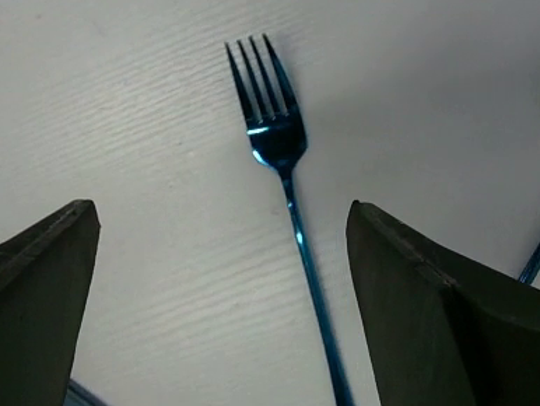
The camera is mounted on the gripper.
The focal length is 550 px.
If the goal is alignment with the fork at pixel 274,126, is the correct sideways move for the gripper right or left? right
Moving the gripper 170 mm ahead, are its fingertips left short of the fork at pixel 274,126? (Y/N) N
